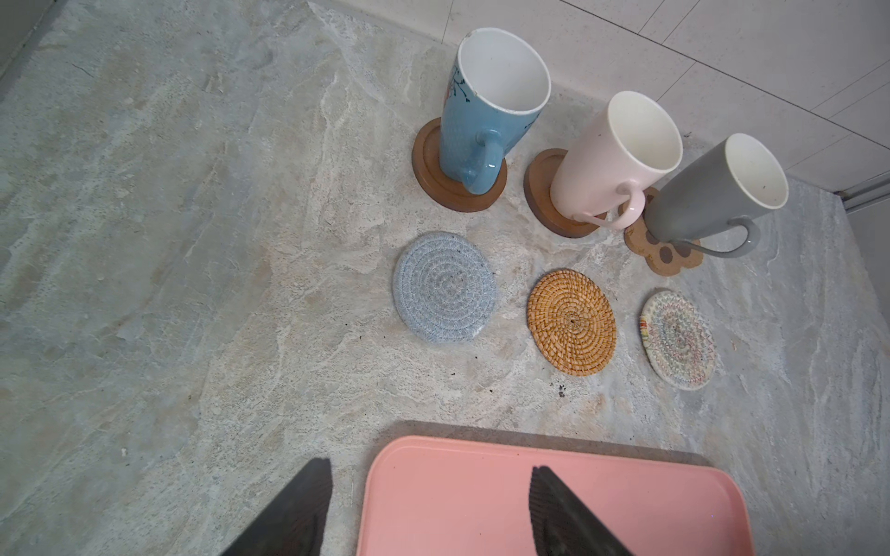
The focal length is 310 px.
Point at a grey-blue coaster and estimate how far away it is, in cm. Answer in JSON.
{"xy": [443, 288], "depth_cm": 30.3}
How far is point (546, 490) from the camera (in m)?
0.081
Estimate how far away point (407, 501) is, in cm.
24.8
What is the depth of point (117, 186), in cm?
26.1
